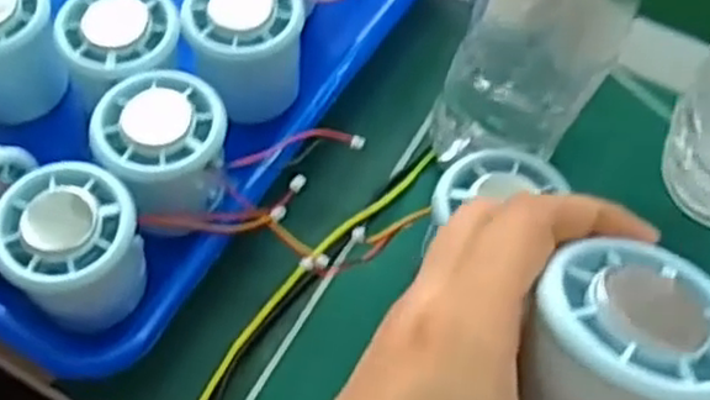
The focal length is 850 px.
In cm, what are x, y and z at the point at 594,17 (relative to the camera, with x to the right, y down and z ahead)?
(10.2, -7.7, 37.1)

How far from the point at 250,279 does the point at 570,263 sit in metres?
0.194

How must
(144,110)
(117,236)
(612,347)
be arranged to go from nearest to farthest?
(612,347) < (117,236) < (144,110)

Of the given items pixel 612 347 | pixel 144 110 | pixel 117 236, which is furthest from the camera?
pixel 144 110

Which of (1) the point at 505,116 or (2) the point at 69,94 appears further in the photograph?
(2) the point at 69,94

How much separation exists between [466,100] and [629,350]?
0.194 m

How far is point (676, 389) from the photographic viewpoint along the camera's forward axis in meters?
0.211

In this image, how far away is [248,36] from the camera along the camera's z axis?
1.264ft

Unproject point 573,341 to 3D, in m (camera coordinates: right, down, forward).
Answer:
(0.054, 0.035, 0.214)

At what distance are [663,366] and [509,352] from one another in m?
0.038

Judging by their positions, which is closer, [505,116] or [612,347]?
[612,347]

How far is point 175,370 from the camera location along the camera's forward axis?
37.5 cm

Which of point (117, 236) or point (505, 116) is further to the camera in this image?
point (505, 116)

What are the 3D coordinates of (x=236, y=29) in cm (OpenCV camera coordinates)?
(-5.5, -7.8, 38.6)

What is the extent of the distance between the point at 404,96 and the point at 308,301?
5.10 inches

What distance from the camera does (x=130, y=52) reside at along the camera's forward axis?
1.244ft

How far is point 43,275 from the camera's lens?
1.051 feet

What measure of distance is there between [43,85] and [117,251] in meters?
0.125

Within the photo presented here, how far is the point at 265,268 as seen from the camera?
39.6 cm

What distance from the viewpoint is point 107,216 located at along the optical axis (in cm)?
33.4

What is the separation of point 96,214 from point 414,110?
185 mm

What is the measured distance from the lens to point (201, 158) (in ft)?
1.165

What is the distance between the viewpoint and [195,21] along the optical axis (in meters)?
0.387
